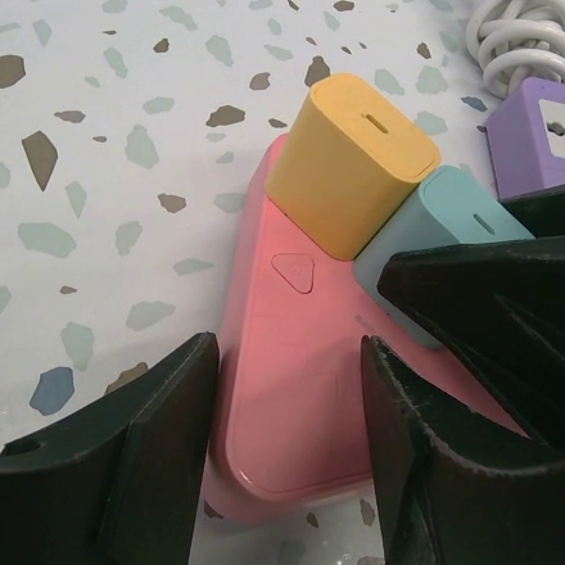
**Question:** For an arm entering from the right edge of the camera's view, which of the purple socket block at (548, 134) or the yellow plug is first in line?
(a) the purple socket block
(b) the yellow plug
**Answer:** a

**Question:** Imagine wiping the image blank with a sideways stroke beginning at the left border. Does the purple socket block at (548, 134) vanish ahead of the centre point?
(a) no
(b) yes
**Answer:** a

**Question:** If someone denied that the purple socket block at (548, 134) is farther from the camera than the yellow plug, would they be wrong or right?
(a) right
(b) wrong
**Answer:** b

